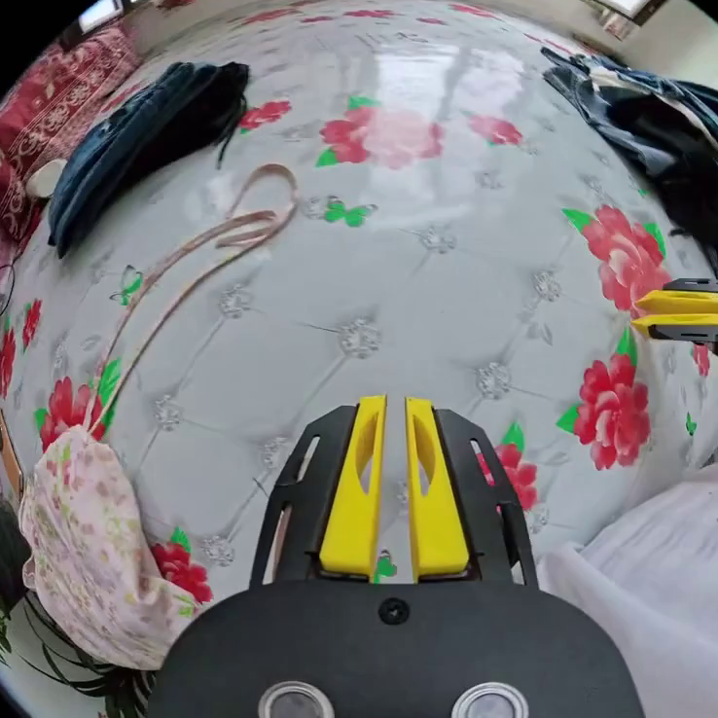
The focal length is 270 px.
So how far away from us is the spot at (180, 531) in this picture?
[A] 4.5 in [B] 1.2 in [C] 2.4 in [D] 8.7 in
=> D
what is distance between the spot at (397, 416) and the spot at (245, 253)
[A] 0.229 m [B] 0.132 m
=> A
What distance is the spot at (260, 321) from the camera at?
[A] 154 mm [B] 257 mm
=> B
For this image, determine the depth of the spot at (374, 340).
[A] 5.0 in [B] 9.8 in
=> B
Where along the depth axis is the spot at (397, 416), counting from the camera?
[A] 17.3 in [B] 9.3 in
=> B
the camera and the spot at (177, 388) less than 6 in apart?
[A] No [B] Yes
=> A
